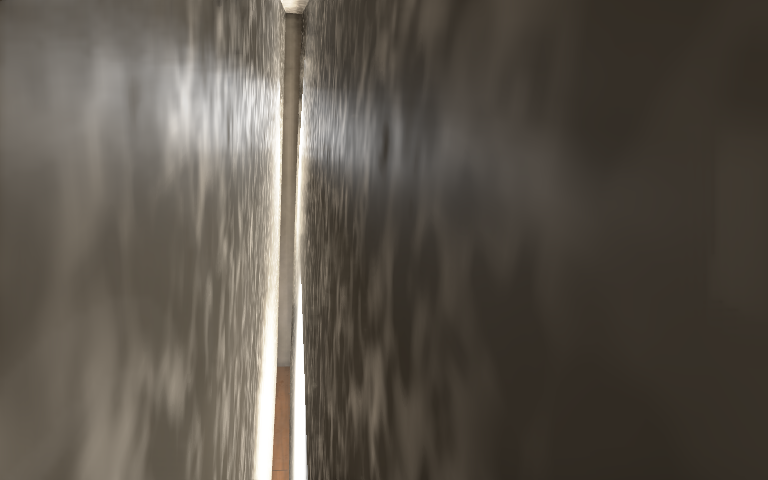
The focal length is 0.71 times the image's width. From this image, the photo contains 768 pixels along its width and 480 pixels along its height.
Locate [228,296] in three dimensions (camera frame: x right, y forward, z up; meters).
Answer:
(-0.137, 0.486, -0.050)

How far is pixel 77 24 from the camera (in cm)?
12.8

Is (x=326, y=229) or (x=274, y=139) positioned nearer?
(x=326, y=229)

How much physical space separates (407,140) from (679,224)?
17.7 centimetres

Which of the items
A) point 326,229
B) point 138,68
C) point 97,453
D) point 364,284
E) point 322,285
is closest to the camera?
point 97,453

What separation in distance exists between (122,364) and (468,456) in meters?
0.108

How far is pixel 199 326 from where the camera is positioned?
32.5cm

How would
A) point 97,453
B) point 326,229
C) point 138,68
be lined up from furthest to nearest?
point 326,229, point 138,68, point 97,453

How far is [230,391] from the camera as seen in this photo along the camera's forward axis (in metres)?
0.531

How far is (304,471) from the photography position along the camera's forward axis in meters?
1.179

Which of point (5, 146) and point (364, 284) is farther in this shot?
point (364, 284)

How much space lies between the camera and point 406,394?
0.230 m

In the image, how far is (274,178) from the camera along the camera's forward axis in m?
1.928

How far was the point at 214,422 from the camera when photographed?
411 mm

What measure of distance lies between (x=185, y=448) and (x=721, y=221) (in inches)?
11.37

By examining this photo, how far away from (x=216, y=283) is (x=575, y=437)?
0.340 meters

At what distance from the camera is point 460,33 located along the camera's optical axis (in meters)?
0.170

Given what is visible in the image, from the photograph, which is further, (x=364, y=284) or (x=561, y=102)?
(x=364, y=284)

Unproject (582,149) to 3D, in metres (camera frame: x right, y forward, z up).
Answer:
(0.035, 0.097, 0.016)

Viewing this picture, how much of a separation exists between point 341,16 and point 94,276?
51.6cm

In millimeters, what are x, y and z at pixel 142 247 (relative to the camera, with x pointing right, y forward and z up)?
(-84, 192, -3)

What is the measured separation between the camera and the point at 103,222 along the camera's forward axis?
0.493 feet

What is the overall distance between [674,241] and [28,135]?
113mm
